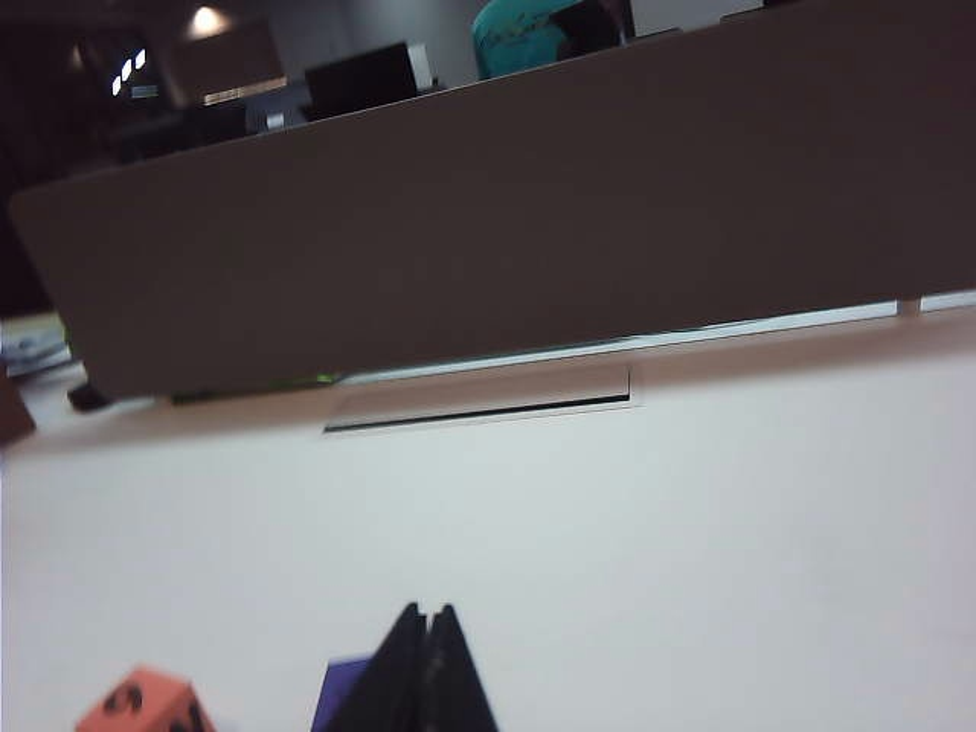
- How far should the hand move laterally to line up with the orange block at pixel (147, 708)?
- Left by 0.204 m
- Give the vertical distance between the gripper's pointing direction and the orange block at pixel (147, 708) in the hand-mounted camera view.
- Down by 0.311 m
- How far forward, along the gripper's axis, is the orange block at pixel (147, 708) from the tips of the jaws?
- 0.180 m
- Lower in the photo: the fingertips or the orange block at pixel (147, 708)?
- The orange block at pixel (147, 708)
